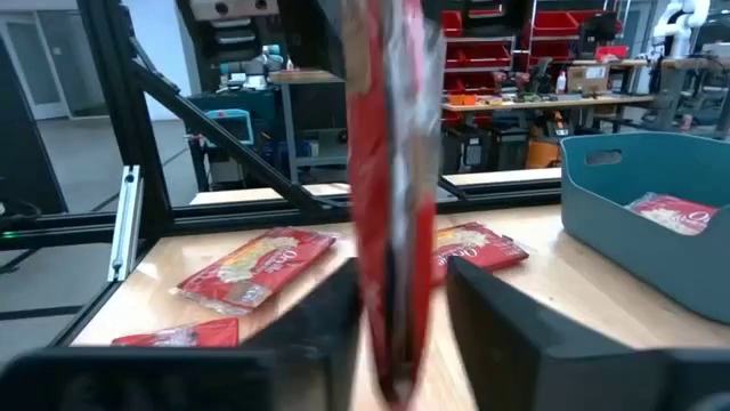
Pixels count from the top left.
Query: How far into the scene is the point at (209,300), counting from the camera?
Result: 14.3 in
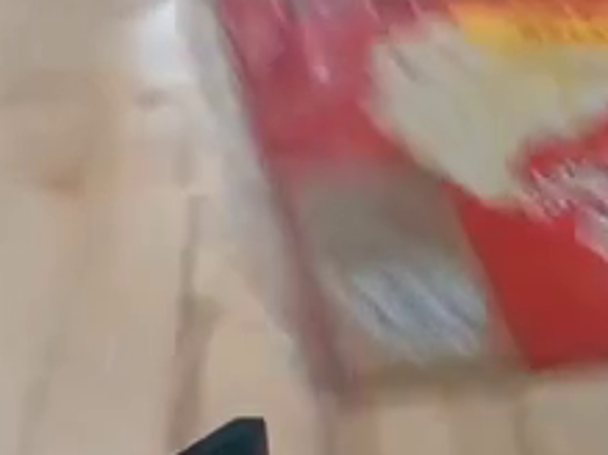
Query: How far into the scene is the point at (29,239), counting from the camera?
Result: 14.6 in
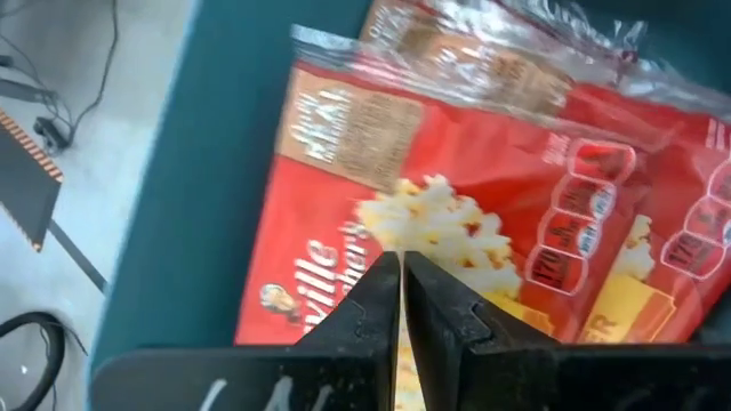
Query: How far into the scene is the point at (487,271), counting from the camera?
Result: 4.3 in
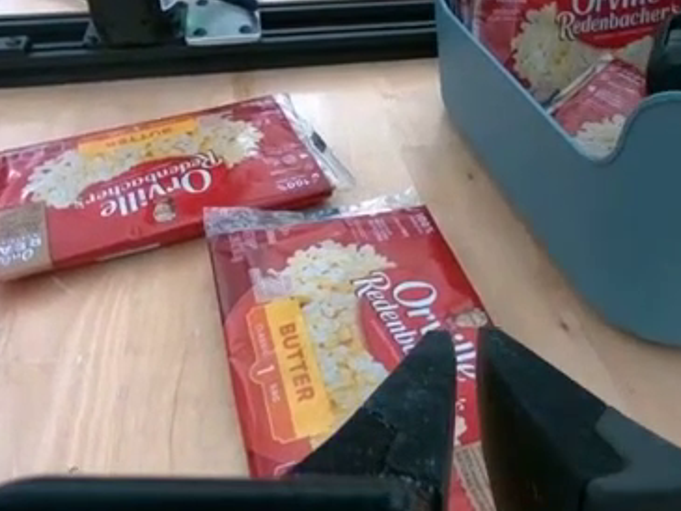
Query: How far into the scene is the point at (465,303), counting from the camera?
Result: 9.4 in
